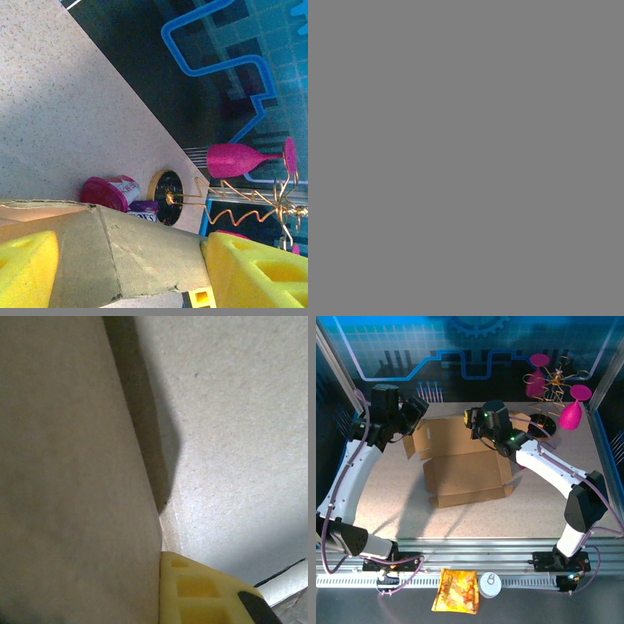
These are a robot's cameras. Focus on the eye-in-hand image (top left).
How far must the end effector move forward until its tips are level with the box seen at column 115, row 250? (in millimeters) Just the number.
17
